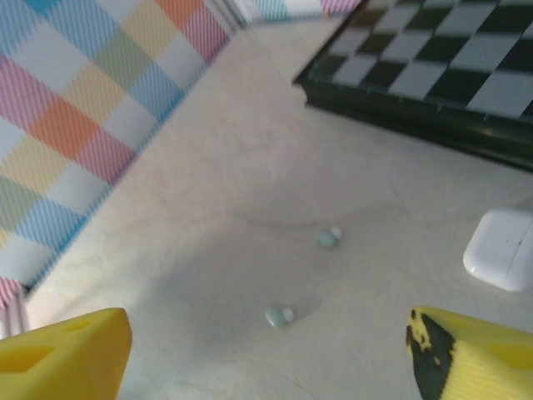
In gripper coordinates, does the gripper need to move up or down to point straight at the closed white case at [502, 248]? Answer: Down
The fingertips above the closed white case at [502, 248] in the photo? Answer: No
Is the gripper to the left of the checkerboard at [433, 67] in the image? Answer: Yes
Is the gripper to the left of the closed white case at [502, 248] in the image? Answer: Yes
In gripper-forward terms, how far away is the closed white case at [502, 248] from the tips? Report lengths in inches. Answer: 5 inches
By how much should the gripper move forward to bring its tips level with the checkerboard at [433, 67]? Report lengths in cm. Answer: 27 centimeters
